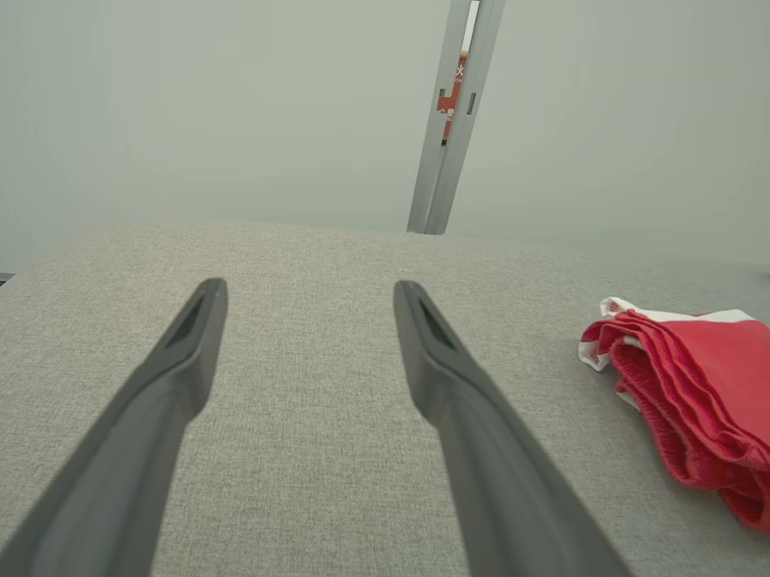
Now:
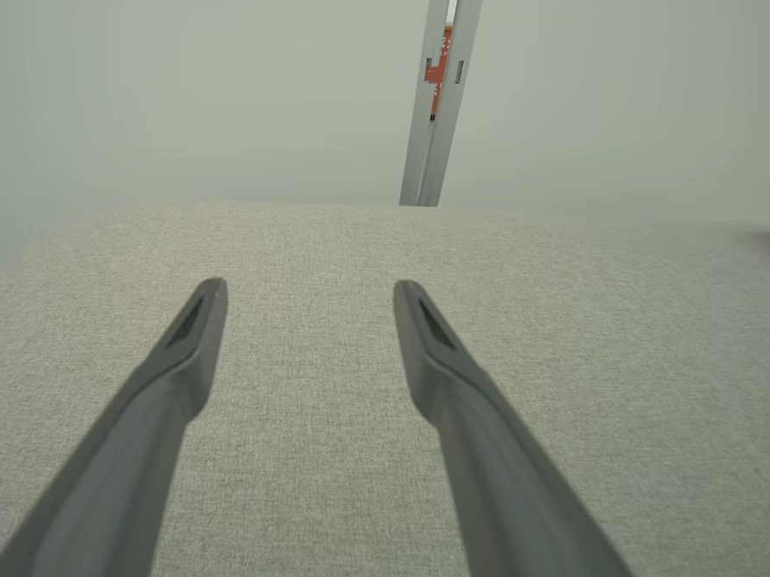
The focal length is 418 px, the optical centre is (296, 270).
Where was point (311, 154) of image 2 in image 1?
[322, 177]
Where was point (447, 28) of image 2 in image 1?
[462, 57]
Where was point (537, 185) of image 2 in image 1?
[544, 216]
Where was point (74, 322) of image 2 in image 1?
[90, 338]
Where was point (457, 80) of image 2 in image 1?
[469, 111]
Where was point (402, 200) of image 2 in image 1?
[410, 226]
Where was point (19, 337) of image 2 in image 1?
[36, 350]
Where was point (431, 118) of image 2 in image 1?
[442, 143]
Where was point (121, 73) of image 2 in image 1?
[141, 89]
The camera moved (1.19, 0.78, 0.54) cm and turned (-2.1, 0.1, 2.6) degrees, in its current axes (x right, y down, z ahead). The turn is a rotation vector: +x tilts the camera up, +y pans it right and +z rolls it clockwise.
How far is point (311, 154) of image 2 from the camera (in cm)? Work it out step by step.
Same point in image 1: (322, 177)
Lens distortion: small
Without the rotation = (322, 177) rotated by (2.1, -0.1, -2.6) degrees = (317, 160)
Disparity in x = 317 - 311 = 6 px, too small to triangulate
Estimated depth ~ 75.3 cm
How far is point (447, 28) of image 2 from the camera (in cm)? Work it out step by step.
Same point in image 1: (462, 57)
Lens distortion: small
Without the rotation = (462, 57) rotated by (2.1, -0.1, -2.6) degrees = (454, 30)
Disparity in x = 454 - 447 = 7 px, too small to triangulate
Estimated depth ~ 65.5 cm
